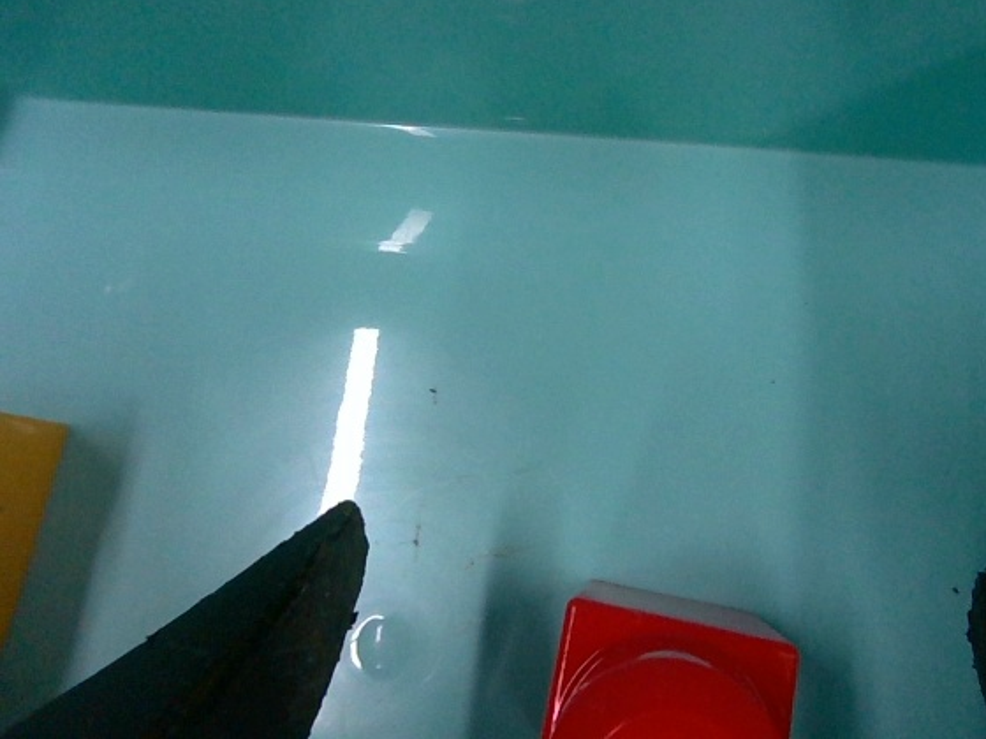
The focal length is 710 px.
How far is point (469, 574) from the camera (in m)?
0.126
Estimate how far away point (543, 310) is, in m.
0.134
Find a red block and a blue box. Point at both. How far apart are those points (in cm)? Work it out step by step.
Red block: at (669, 669), depth ≈ 8.0 cm
Blue box: at (617, 298), depth ≈ 13.3 cm
Gap in the image plane ≈ 4.5 cm
Depth gap = 13.3 - 8.0 = 5.3 cm
Distance = √(gap in the image plane² + depth gap²) = √(4.5² + 5.3²) = 7.0 cm
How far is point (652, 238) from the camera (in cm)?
13.5
